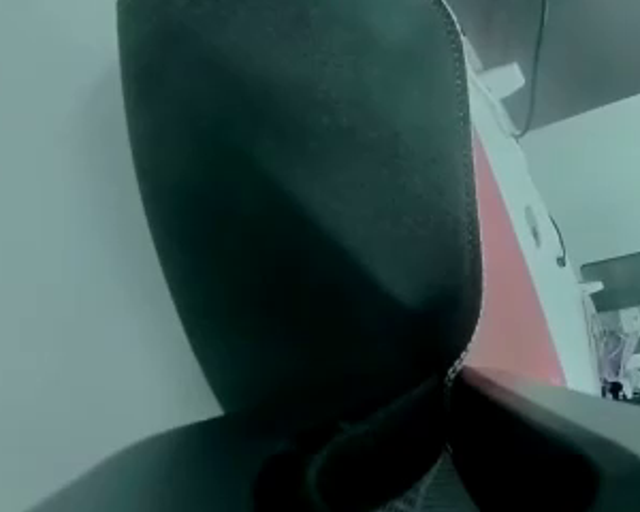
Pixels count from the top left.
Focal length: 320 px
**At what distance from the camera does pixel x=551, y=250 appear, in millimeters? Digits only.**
467

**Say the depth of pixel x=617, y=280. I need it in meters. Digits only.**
0.563

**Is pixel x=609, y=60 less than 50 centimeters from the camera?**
Yes.

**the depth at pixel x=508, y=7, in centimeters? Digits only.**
25.3

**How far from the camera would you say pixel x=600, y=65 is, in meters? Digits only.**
0.247

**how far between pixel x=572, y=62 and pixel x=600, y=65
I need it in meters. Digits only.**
0.037

